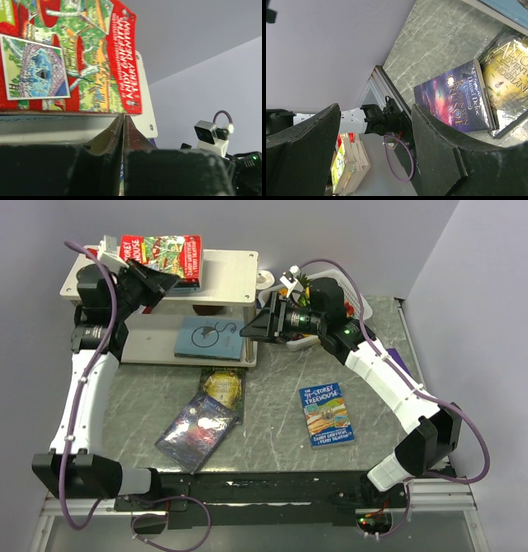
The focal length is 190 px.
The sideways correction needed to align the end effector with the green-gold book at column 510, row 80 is 0.256 m right.
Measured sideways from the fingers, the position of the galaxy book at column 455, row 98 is 0.177 m right.
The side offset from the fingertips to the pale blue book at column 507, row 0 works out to 0.215 m right.
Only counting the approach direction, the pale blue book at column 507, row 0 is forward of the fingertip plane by 0.229 m.
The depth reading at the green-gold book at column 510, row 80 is 0.366 m.
